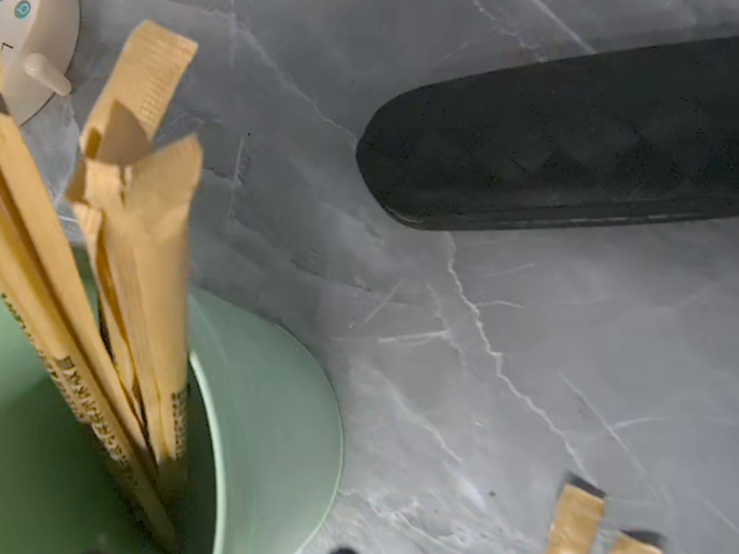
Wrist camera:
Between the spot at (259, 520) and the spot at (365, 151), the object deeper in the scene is the spot at (365, 151).
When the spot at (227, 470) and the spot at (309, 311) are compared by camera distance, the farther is the spot at (309, 311).
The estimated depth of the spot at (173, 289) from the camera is 110 millimetres.
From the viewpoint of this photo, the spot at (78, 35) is 323 millimetres away.
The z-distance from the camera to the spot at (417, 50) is 307 millimetres.
